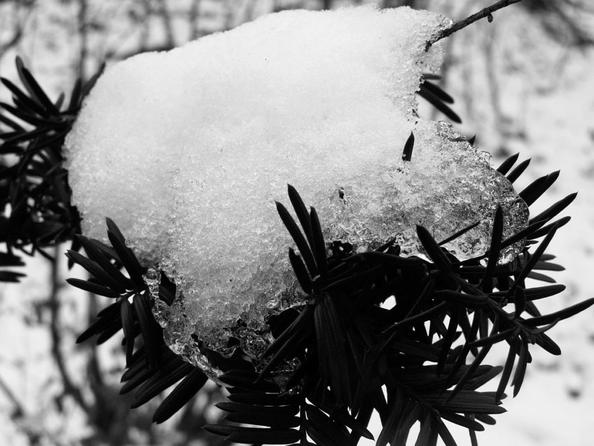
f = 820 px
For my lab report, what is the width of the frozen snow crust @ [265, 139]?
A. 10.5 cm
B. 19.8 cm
A.
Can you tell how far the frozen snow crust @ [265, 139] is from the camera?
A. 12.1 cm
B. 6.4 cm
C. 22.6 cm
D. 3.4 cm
C.
